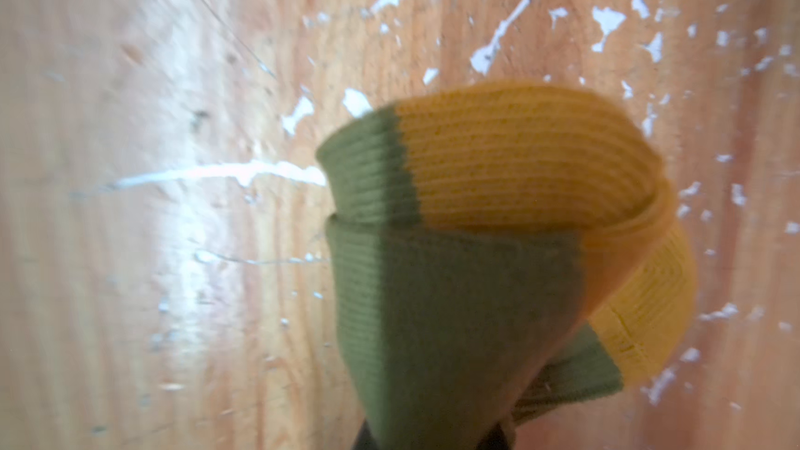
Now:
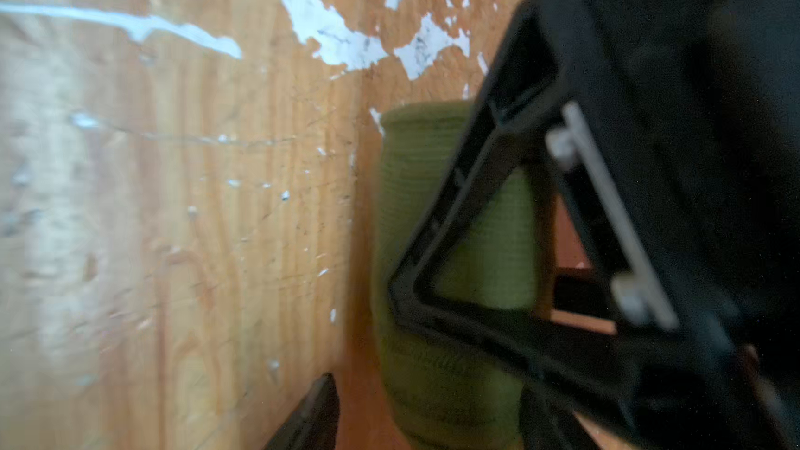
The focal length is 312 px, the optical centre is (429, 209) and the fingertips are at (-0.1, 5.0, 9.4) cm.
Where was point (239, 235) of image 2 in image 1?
[322, 341]
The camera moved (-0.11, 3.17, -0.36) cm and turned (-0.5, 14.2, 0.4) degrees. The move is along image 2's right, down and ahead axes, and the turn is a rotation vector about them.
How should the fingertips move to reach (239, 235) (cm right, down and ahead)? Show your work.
Same point in image 1: (322, 341)
Lens distortion: small
With the camera's turn undone = (322, 341) rotated by (0.5, -14.2, -0.4) degrees = (227, 356)
Disparity in y = 356 - 235 = 121 px
Pixels from centre = 356 - 209 = 147 px
Depth = (focal length · move down - pixels from centre · move ahead) / disparity = (312 · 3.17 - 147 · (-0.36)) / 121 = (989.04 - (-52.92)) / 121 = 1041.96 / 121 = 8.6 cm
Right of the camera = (x - centre x) · depth / focal length = (239 - 429) · 8.6 / 312 = -5.2 cm
Down from the camera = (y - centre y) · depth / focal length = (235 - 209) · 8.6 / 312 = 0.7 cm
Offset = (right, down, depth) - fingertips = (-5.2, 0.7, 8.6) - (-0.1, 5.0, 9.4) = (-5.1, -4.3, -0.8) cm
Between the fingers? no
